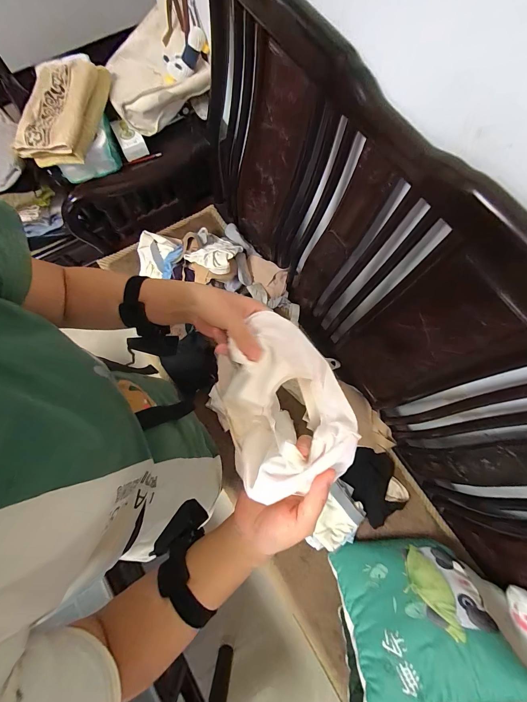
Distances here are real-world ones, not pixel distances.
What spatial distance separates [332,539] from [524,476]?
0.48 metres

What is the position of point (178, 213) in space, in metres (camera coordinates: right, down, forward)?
(-0.332, -0.541, 1.127)

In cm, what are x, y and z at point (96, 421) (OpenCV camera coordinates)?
(-17.3, 7.2, 30.3)

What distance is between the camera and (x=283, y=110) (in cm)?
65.2

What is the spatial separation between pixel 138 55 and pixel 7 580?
1.46m

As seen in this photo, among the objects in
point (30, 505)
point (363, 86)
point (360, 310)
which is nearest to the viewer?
point (30, 505)

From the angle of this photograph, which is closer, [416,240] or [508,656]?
[416,240]

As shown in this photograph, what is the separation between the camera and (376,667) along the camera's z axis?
0.63m

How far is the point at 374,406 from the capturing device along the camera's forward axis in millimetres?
906

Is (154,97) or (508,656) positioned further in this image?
(154,97)

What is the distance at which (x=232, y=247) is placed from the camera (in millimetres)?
1008

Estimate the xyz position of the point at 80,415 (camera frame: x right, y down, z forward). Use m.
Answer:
(-0.178, 0.062, 0.284)

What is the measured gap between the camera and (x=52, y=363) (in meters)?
0.28

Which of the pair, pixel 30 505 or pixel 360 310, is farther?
pixel 360 310

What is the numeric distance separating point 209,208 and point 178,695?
5.093 feet

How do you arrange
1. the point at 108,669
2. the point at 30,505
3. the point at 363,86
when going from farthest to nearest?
the point at 363,86, the point at 108,669, the point at 30,505

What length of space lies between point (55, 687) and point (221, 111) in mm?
1327

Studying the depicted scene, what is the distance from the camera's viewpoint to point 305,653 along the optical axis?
1166 millimetres

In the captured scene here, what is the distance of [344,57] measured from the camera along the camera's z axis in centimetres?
47.3

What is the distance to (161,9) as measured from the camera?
3.084ft

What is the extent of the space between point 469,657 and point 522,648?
0.16 meters

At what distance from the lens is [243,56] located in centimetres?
70.8

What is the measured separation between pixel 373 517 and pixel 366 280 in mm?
686
